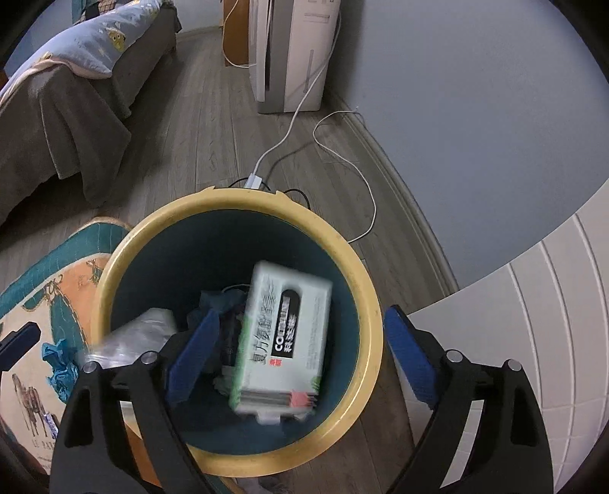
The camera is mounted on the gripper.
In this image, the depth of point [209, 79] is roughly 87.2 centimeters.
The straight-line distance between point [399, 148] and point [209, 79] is 98.4 centimeters.
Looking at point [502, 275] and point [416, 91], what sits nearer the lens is point [502, 275].
